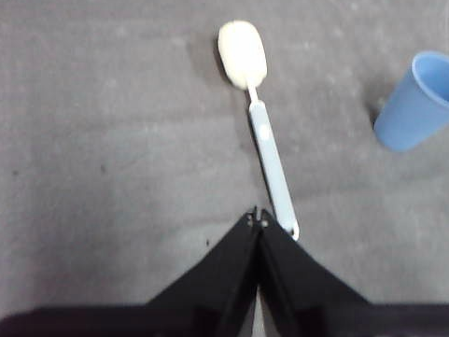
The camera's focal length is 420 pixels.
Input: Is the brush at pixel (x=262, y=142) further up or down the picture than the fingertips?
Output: In the picture, the brush at pixel (x=262, y=142) appears further up.
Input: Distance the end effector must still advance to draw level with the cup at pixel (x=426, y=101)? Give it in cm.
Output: Ignoring sideways offset, the cup at pixel (x=426, y=101) is ahead of the fingertips along the approach axis by 32.6 centimetres.
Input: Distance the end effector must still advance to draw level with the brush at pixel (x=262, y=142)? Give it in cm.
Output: Ignoring sideways offset, the brush at pixel (x=262, y=142) is ahead of the fingertips along the approach axis by 32.6 centimetres.
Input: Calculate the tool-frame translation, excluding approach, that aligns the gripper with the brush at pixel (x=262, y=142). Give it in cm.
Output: The sideways and vertical offset from the gripper's axis to the brush at pixel (x=262, y=142) is 0.6 centimetres to the right and 9.8 centimetres down.
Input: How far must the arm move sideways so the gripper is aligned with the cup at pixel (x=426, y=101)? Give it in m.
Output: Lining my fingers up with the cup at pixel (x=426, y=101) takes a sideways move of 0.181 metres to the right.
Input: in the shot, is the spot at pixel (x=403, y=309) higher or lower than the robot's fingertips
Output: The spot at pixel (x=403, y=309) is lower in the shot.
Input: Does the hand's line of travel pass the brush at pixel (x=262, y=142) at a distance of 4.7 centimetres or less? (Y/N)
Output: N
